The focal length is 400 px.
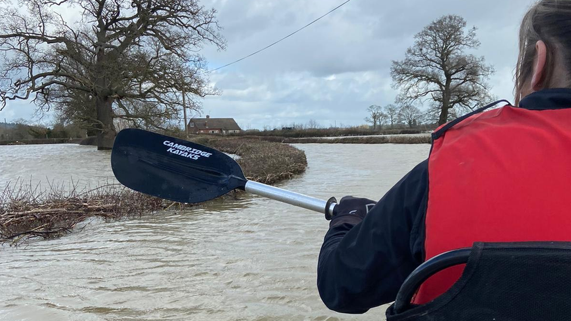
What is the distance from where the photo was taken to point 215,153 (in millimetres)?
2525

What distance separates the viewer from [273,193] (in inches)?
82.4

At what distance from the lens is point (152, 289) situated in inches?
140

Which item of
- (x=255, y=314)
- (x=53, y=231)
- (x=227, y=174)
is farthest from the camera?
(x=53, y=231)

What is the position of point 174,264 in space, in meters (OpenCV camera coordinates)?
(-1.18, 1.11, 4.27)

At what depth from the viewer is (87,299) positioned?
3.35 m

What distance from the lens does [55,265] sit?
434cm

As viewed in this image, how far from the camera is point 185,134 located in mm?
23219

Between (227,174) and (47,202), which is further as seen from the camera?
(47,202)

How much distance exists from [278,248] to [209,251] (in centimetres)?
81

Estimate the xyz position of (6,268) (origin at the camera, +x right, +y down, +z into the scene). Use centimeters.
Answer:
(-298, 115, 429)

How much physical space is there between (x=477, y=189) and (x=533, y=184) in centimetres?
10

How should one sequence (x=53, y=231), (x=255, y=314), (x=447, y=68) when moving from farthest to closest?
(x=447, y=68)
(x=53, y=231)
(x=255, y=314)

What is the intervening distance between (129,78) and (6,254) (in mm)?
17886

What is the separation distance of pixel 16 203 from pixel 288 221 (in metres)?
4.11

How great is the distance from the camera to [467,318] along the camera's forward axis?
0.81 meters

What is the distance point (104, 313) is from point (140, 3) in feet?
73.4

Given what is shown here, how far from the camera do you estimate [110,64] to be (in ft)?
69.7

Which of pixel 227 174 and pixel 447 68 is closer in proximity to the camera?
pixel 227 174

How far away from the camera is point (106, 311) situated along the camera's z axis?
3137 millimetres

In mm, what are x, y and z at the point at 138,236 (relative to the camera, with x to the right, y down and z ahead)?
(-2015, 1046, 5523)

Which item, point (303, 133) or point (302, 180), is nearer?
point (302, 180)

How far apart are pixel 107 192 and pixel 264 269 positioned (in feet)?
16.8
